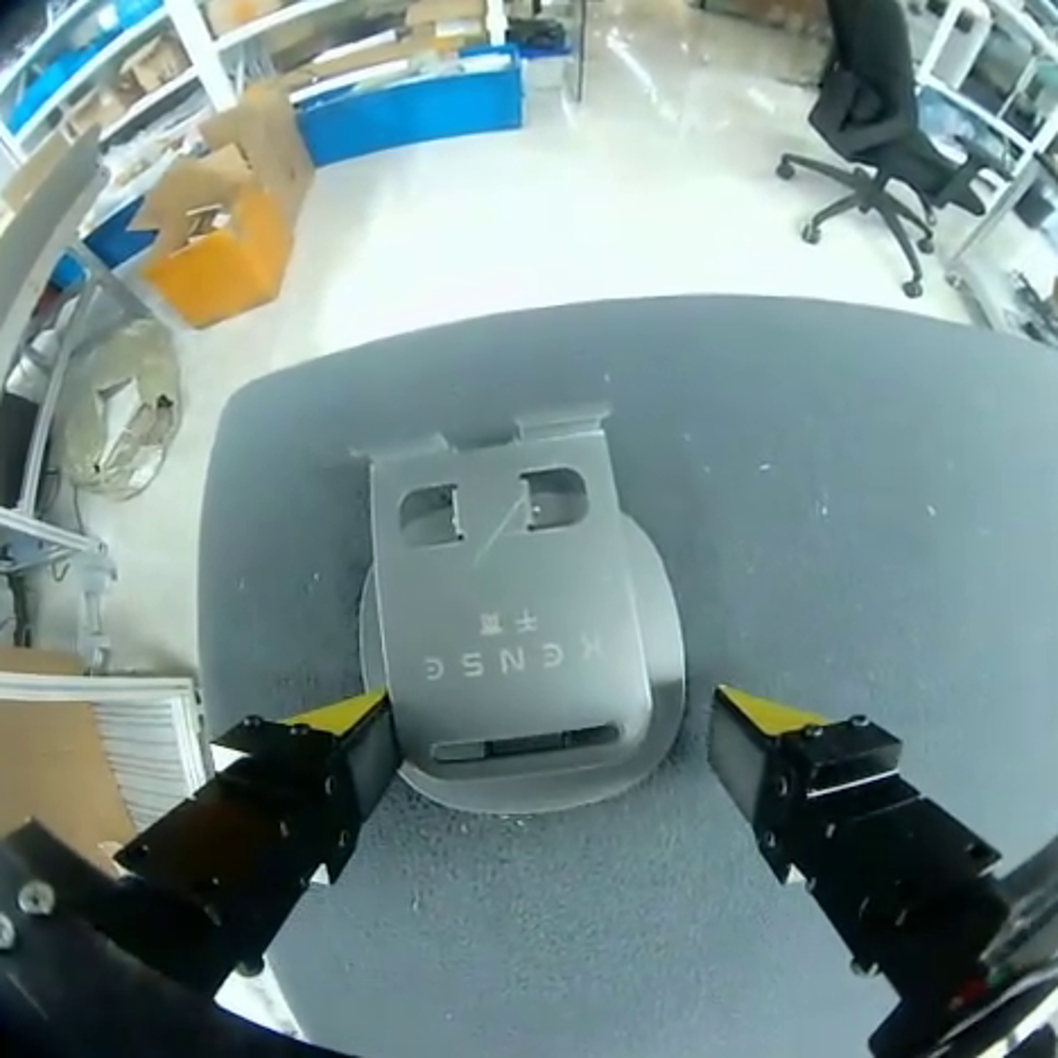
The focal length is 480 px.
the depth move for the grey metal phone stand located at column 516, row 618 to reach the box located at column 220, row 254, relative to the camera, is farther
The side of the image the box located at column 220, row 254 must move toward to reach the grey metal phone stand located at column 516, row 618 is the right.
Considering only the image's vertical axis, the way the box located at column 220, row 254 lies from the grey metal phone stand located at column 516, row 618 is up.
